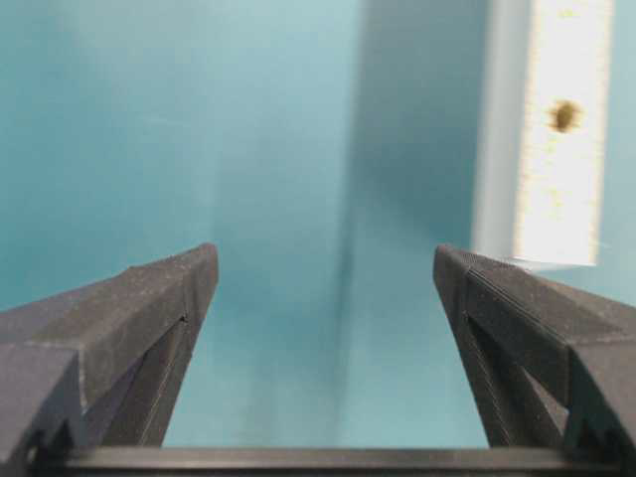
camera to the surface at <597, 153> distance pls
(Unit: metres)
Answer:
0.198
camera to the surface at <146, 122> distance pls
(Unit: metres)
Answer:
0.205
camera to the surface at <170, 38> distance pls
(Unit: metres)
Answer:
0.207
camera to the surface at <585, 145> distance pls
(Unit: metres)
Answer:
0.148
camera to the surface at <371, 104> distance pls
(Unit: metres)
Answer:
0.203
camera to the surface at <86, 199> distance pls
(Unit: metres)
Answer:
0.203
